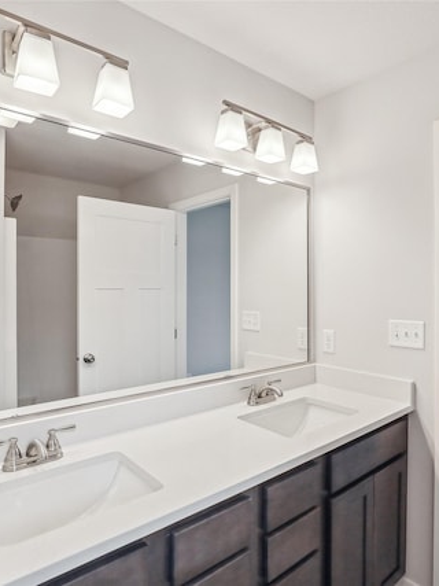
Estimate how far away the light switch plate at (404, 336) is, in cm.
181.7
